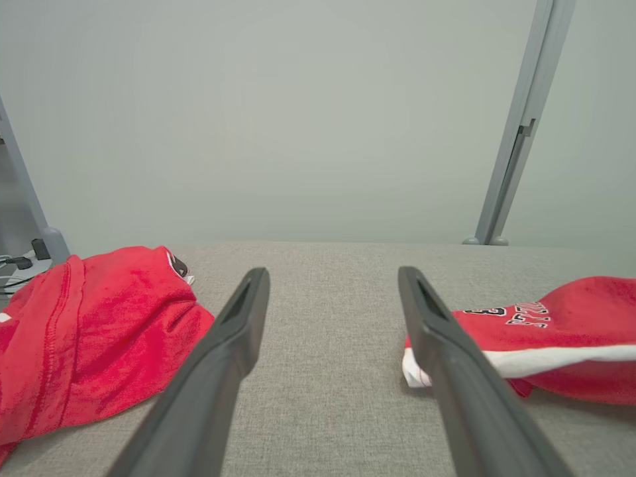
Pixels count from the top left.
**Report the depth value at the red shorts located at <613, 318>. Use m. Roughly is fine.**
It's 0.21 m away.

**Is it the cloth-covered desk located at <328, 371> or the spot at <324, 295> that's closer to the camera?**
It looks like the cloth-covered desk located at <328, 371> is nearer.

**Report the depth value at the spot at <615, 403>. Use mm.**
I'd estimate 180 mm.

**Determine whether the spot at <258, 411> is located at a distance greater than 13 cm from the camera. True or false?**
True

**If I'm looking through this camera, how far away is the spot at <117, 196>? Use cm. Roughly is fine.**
I'd estimate 72 cm.

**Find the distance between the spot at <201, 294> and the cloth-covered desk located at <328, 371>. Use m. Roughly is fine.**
Just about 0.16 m.

